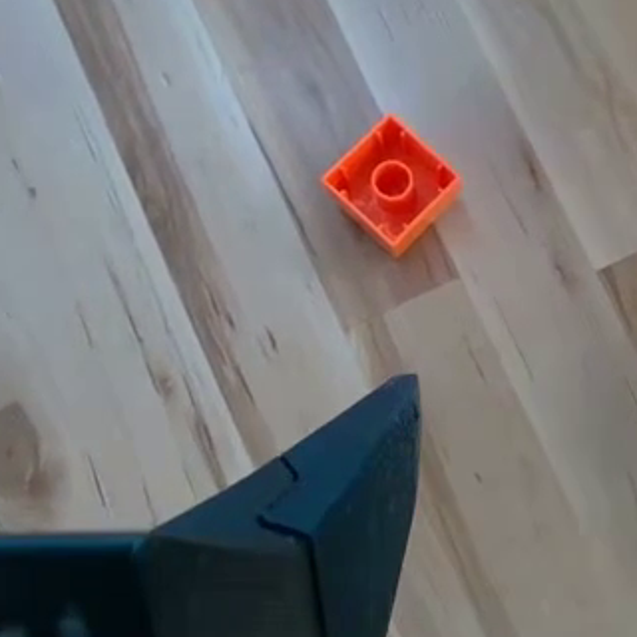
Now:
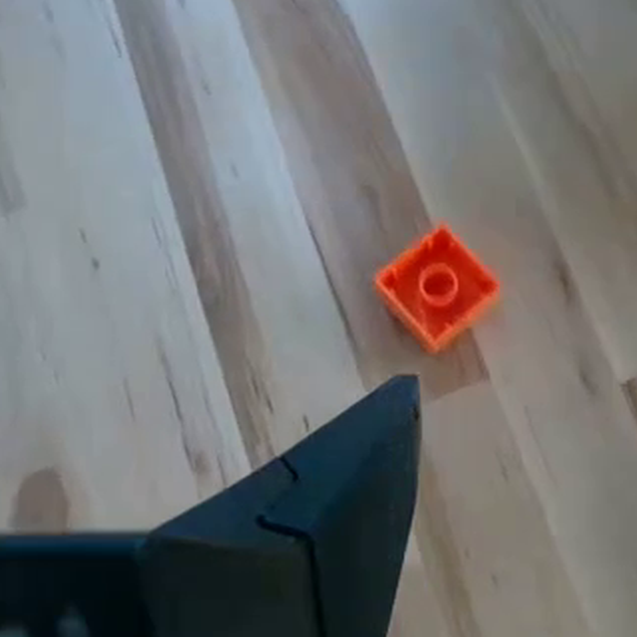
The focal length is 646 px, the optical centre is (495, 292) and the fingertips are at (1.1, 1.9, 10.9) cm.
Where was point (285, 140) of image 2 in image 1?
[217, 40]
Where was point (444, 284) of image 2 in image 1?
[399, 181]
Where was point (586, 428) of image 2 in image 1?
[564, 322]
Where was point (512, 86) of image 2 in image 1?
out of view
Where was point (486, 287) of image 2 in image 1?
[444, 180]
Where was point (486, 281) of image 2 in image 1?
[444, 173]
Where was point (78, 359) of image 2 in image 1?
[27, 291]
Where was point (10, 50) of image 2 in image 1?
out of view
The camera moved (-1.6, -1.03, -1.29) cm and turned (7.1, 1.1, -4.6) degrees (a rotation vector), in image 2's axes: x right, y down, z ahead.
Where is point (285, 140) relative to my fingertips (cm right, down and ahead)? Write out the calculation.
Match in image 1: (217, 40)
Lens distortion: small
Without the rotation = (217, 40) rotated by (-7.1, -1.1, 4.6) degrees = (231, 106)
Parallax in x = 231 − 285 = -54 px
Pixels from centre = 231 − 495 = -264 px
Depth = (focal length × move right − pixels from centre × move ahead) / parallax = (646 × (-1.6) − (-264) × (-1.29)) / (-54) = (-1033.6 − 340.56) / (-54) = -1374.16 / (-54) = 25.4 cm
Right of the camera = (x − centre x) × depth / focal length = (285 − 495) × 25.4 / 646 = -8.3 cm
Down from the camera = (y − centre y) × depth / focal length = (140 − 292) × 25.4 / 646 = -6.0 cm
From the fingertips = (right, down, depth) − fingertips = (-8.3, -6.0, 25.4) − (1.1, 1.9, 10.9) = (-9.4, -7.9, 14.5) cm
Would the fingertips close on that exact spot? no
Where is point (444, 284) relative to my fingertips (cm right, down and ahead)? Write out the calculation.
Match in image 1: (399, 181)
Lens distortion: small
Without the rotation = (399, 181) rotated by (-7.1, -1.1, 4.6) degrees = (394, 254)
Parallax in x = 394 − 444 = -50 px
Pixels from centre = 394 − 495 = -101 px
Depth = (focal length × move right − pixels from centre × move ahead) / parallax = (646 × (-1.6) − (-101) × (-1.29)) / (-50) = (-1033.6 − 130.29) / (-50) = -1163.89 / (-50) = 23.3 cm
Right of the camera = (x − centre x) × depth / focal length = (444 − 495) × 23.3 / 646 = -1.8 cm
Down from the camera = (y − centre y) × depth / focal length = (284 − 292) × 23.3 / 646 = -0.3 cm
From the fingertips = (right, down, depth) − fingertips = (-1.8, -0.3, 23.3) − (1.1, 1.9, 10.9) = (-2.9, -2.2, 12.4) cm
Would the fingertips close on that exact spot? no
